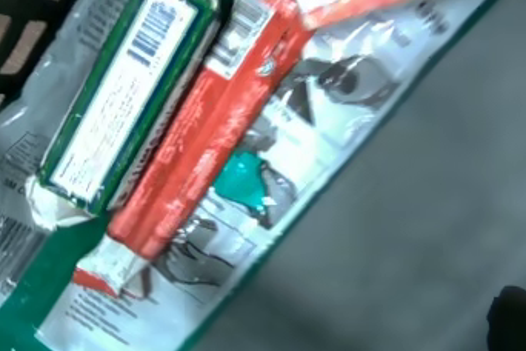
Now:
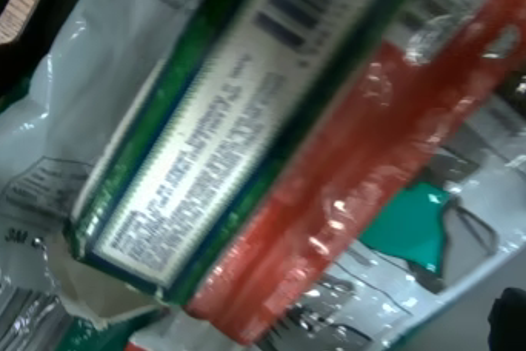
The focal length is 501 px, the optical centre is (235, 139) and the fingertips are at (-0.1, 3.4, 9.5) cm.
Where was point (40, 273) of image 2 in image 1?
[22, 209]
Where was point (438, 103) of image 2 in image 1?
[240, 100]
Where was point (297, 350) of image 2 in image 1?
[186, 275]
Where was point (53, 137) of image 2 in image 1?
[32, 121]
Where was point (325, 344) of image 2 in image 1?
[204, 271]
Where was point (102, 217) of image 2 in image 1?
[55, 159]
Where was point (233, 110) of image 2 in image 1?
[119, 97]
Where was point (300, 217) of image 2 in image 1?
[173, 172]
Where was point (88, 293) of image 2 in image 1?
[46, 209]
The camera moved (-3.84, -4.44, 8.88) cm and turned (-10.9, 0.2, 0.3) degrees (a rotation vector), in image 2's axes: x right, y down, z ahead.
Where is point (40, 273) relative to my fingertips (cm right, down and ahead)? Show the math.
In image 1: (22, 209)
Lens distortion: small
Without the rotation = (22, 209) rotated by (10.9, -0.2, -0.3) degrees = (22, 114)
Shift in y = 114 - 273 = -159 px
Pixels from centre = 114 - 139 = -25 px
Depth = (focal length * move down - pixels from centre * move ahead) / shift = (501 * (-4.44) - (-25) * 8.88) / (-159) = (-2224.44 - (-222)) / (-159) = -2002.44 / (-159) = 12.6 cm
Right of the camera = (x - centre x) * depth / focal length = (40 - 235) * 12.6 / 501 = -4.9 cm
Down from the camera = (y - centre y) * depth / focal length = (273 - 139) * 12.6 / 501 = 3.4 cm
Offset = (right, down, depth) - fingertips = (-4.9, 3.4, 12.6) - (-0.1, 3.4, 9.5) = (-4.8, 0.0, 3.1) cm
Would the fingertips close on that exact spot? no
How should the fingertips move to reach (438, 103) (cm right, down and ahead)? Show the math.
In image 1: (240, 100)
Lens distortion: small
Without the rotation = (240, 100) rotated by (10.9, -0.2, -0.3) degrees = (238, 1)
Shift in x = 238 - 438 = -200 px
Pixels from centre = 238 - 235 = 3 px
Depth = (focal length * move right - pixels from centre * move ahead) / shift = (501 * (-3.84) - 3 * 8.88) / (-200) = (-1923.84 - 26.64) / (-200) = -1950.48 / (-200) = 9.8 cm
Right of the camera = (x - centre x) * depth / focal length = (438 - 235) * 9.8 / 501 = 4.0 cm
Down from the camera = (y - centre y) * depth / focal length = (103 - 139) * 9.8 / 501 = -0.7 cm
Offset = (right, down, depth) - fingertips = (4.0, -0.7, 9.8) - (-0.1, 3.4, 9.5) = (4.1, -4.1, 0.3) cm
Would the fingertips close on that exact spot? no
